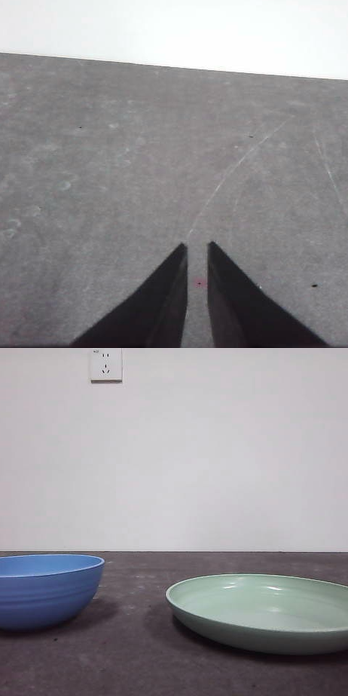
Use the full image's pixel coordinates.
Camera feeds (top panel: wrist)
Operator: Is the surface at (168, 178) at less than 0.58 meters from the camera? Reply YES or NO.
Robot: YES
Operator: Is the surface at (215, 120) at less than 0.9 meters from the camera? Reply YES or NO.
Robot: YES
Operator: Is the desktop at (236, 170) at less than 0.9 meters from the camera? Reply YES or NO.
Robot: YES
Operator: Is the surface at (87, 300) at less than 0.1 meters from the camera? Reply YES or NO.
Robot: NO
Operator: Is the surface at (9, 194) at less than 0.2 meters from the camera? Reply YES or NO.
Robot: NO
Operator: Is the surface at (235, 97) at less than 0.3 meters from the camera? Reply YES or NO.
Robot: NO
